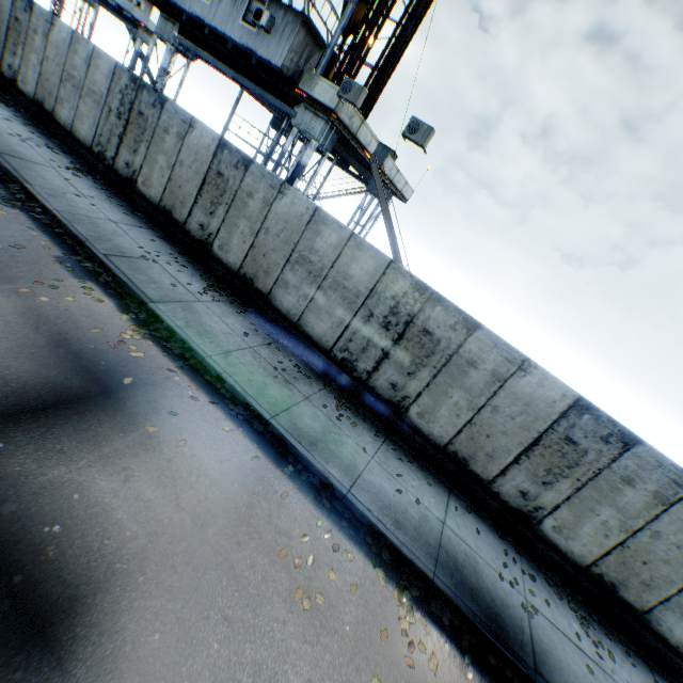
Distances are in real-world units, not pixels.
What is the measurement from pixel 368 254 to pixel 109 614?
748 cm

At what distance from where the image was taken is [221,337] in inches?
305

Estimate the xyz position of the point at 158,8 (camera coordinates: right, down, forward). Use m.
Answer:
(-8.06, -14.68, 15.03)

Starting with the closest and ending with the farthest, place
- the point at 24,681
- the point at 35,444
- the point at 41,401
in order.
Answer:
the point at 24,681 < the point at 35,444 < the point at 41,401

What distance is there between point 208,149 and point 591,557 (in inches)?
543

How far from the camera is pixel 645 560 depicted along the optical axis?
686 cm

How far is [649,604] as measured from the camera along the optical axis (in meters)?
6.91

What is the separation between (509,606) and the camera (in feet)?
19.5

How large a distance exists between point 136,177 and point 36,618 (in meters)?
11.8

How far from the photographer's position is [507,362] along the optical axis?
7402 millimetres

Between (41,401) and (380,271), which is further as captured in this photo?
(380,271)

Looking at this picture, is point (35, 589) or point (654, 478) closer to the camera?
point (35, 589)

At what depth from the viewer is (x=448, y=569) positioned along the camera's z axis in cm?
585

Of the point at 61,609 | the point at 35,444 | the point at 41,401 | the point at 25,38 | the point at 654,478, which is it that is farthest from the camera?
the point at 25,38

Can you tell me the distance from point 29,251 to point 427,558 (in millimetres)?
9414

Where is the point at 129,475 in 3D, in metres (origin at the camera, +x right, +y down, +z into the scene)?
(-2.67, 1.69, 4.30)

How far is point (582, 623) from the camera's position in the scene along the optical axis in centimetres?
665

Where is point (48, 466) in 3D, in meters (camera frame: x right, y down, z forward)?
(-3.32, 1.42, 3.87)

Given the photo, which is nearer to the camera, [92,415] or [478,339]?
[92,415]

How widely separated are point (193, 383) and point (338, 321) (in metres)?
3.89

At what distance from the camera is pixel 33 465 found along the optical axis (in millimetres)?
3799

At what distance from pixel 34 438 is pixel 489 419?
7.88 metres

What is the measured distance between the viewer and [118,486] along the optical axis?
4.13 m
